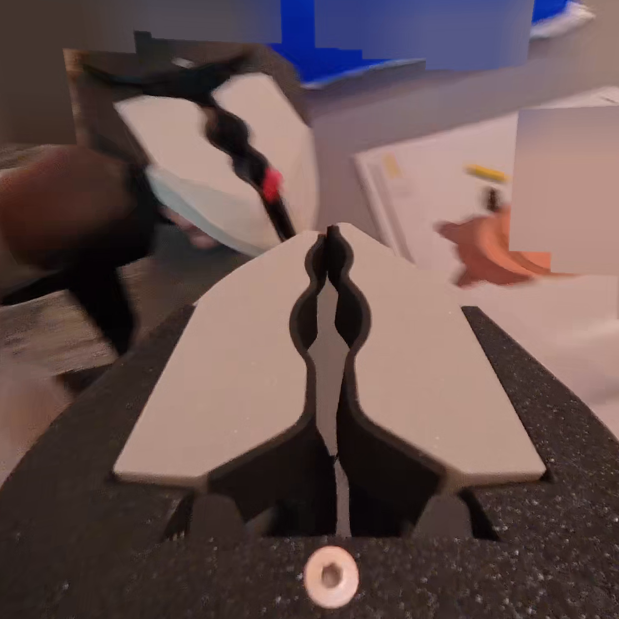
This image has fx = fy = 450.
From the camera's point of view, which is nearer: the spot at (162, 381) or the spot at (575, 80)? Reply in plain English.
the spot at (162, 381)
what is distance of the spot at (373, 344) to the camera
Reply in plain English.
I'd say 86 millimetres.
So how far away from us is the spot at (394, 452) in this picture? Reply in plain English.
Depth: 68 millimetres.
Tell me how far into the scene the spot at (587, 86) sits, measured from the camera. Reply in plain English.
About 277 millimetres from the camera.
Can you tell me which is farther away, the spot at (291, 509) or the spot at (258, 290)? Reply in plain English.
The spot at (291, 509) is further.
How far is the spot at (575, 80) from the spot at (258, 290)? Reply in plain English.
Somewhere around 310 millimetres.
